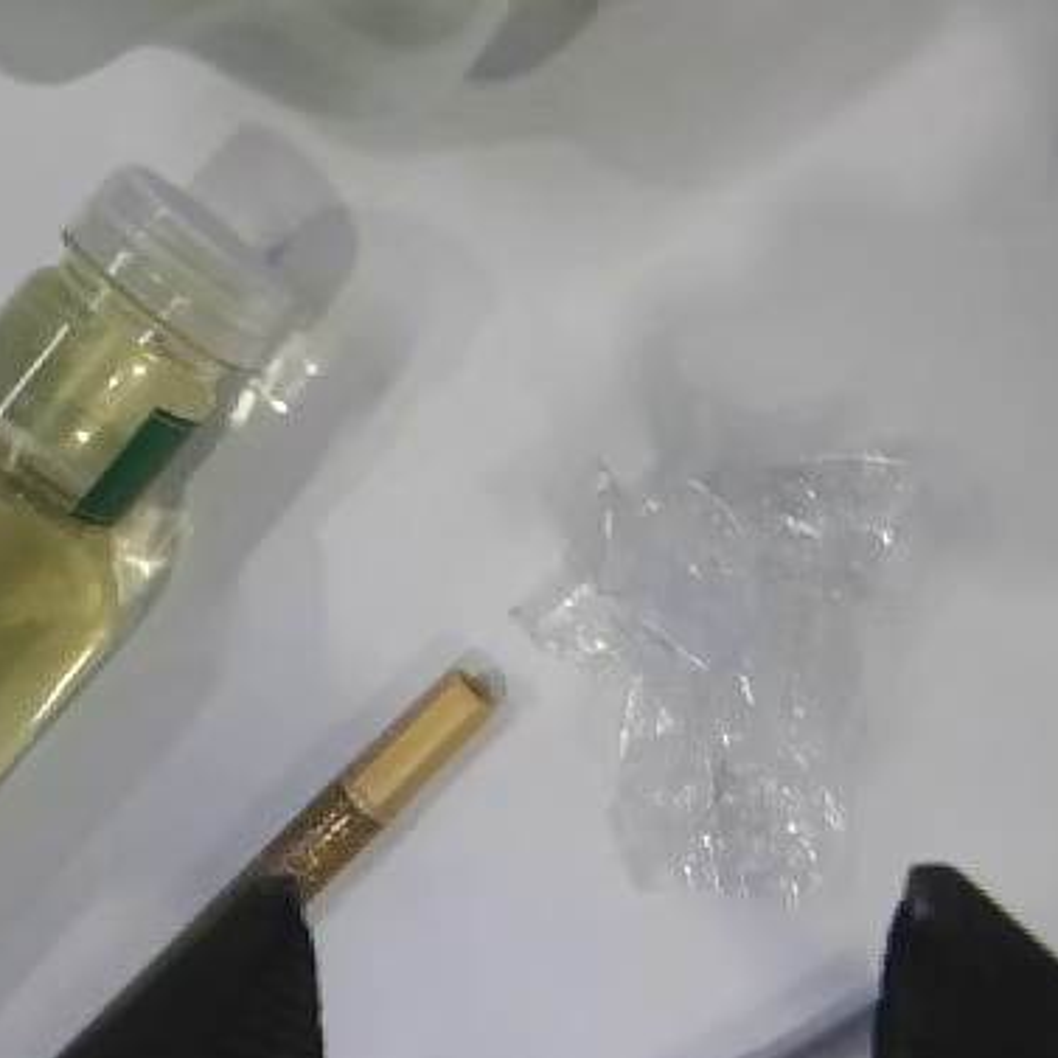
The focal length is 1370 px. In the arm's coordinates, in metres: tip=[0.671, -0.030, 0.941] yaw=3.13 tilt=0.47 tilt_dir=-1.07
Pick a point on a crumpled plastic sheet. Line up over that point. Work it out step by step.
Crumpled plastic sheet: pixel (733, 688)
Going straight down, the gripper lands at: (760, 736)
Error right in the image ≈ -0.005 m
Error up in the image ≈ 0.009 m
Image right, in the arm's axes = (cos(yaw), sin(yaw)) = (cos(3.13), sin(3.13)) = (-1.000, 0.012)
Image up, in the arm's axes = (-sin(yaw), cos(yaw)) = (-0.012, -1.000)
Move = error right × image right + error up × image up = -0.005 × (-1.000, 0.012) + 0.009 × (-0.012, -1.000) = (0.005, -0.009) m
Goal = tip + move = (0.671, -0.030) + (0.005, -0.009) = (0.676, -0.039) m
Distance to move = √(0.005² + (-0.009)²) = 0.010 m
Lined up already (within 0.02 m)? 0.010 < 0.02, so yes
